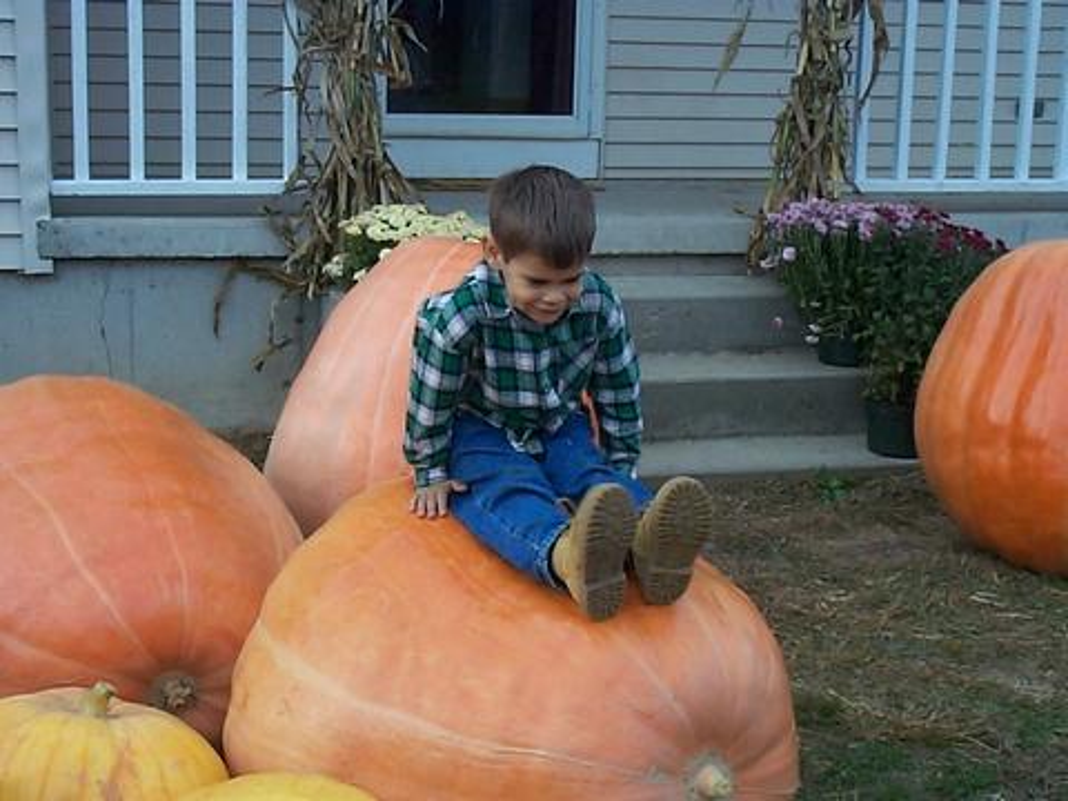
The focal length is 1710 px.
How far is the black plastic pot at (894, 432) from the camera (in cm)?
598.8
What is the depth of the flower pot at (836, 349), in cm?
623.4
